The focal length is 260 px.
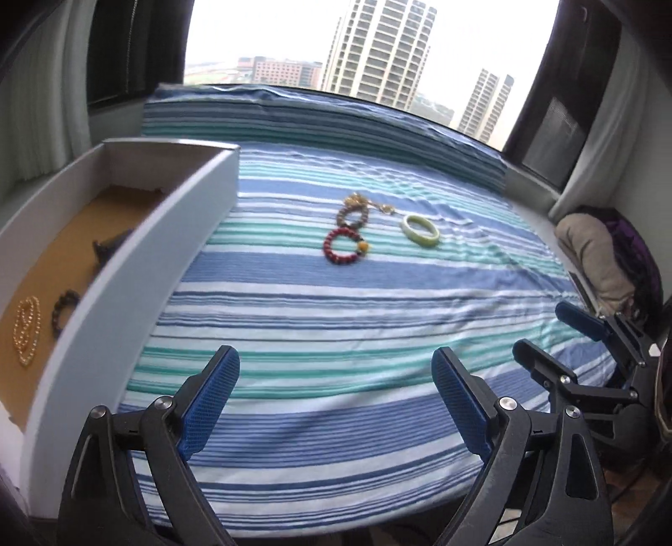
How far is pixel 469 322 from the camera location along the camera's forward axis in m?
0.331

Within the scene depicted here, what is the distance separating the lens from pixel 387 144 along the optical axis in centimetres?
65.5

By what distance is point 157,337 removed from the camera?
0.217 m

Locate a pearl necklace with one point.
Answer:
(26, 330)

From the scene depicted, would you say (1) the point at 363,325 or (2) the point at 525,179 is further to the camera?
(2) the point at 525,179

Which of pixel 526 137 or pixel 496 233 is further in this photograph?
pixel 526 137

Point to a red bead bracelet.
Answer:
[343,248]

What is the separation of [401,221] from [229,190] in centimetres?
30.2

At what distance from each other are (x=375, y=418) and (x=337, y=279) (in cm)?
17.5

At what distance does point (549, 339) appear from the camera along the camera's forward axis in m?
0.342

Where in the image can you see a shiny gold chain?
(383, 208)

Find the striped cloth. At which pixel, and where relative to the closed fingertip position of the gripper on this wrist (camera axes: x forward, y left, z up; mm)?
[336,328], offset (150, -4, -20)

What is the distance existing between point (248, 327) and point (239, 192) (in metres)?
0.262

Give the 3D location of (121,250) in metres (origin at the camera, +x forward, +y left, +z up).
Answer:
(0.160, 0.174, 0.023)

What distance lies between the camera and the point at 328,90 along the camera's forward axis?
0.666 meters

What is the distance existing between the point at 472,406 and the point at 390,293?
10.37 inches

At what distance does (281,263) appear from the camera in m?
0.325

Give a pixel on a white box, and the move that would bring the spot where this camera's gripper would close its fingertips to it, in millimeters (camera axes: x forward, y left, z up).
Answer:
(126, 286), offset (35, 172, 28)

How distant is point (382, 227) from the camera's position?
432 millimetres

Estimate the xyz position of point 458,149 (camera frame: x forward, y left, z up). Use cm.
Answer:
(68.5, -40.0, 41.2)

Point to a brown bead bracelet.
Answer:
[352, 215]

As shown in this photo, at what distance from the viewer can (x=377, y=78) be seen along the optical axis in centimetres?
64.8
